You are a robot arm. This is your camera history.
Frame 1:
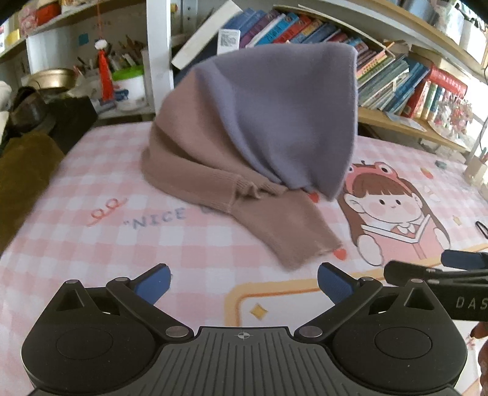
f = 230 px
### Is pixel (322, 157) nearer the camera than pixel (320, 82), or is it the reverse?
Going with pixel (320, 82).

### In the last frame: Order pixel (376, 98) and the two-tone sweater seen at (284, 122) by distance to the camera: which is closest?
Closer: the two-tone sweater seen at (284, 122)

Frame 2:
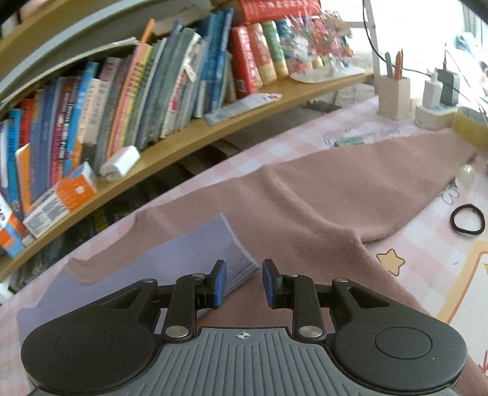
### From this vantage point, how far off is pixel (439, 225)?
It's 6.2 in away.

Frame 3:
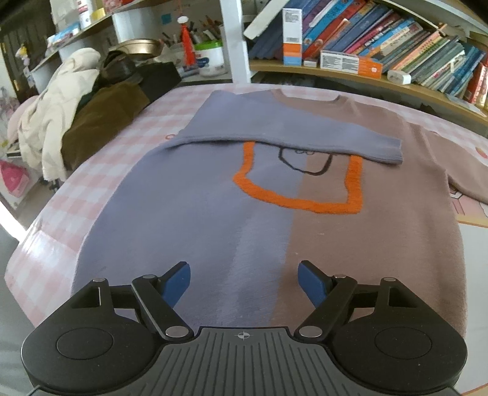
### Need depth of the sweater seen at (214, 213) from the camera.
Approximately 8.0 in.

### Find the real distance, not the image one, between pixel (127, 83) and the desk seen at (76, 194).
Around 10.3 in.

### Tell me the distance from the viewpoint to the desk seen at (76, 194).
It's about 10.7 in away.

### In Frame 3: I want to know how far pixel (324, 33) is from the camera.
Around 15.3 in.

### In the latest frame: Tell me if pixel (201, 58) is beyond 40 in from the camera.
no

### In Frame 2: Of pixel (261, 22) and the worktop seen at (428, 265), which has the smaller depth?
I'd say the worktop seen at (428, 265).

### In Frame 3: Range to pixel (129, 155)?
I'd estimate 12.4 in.

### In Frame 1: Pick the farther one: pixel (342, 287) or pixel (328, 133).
Pixel (328, 133), it's more distant.

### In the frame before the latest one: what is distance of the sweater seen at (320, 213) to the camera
The sweater seen at (320, 213) sits about 7.9 in away.

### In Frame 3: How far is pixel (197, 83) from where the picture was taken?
Its depth is about 22.8 in.

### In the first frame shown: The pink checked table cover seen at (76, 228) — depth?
The depth is 8.9 in.

